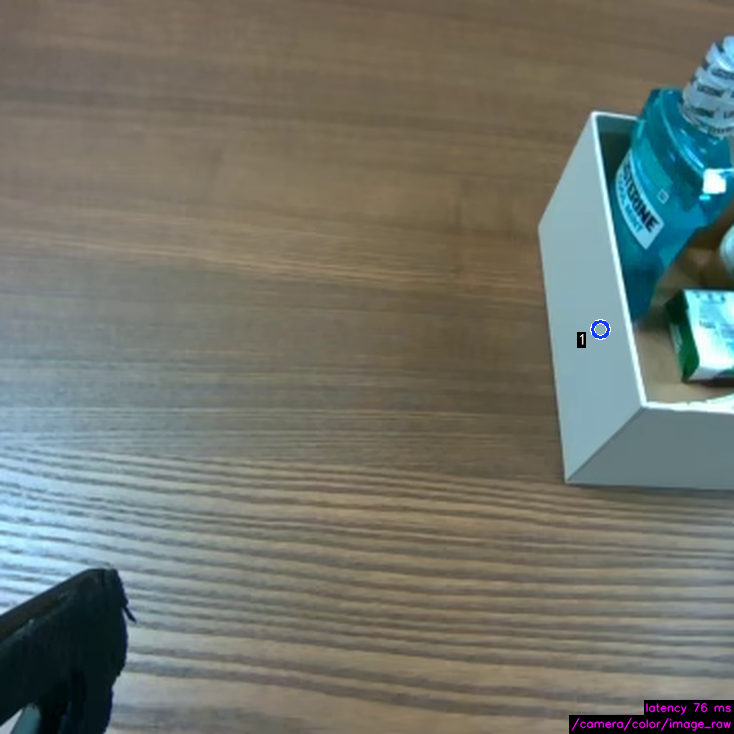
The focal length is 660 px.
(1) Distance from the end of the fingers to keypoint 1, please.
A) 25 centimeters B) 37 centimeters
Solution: A
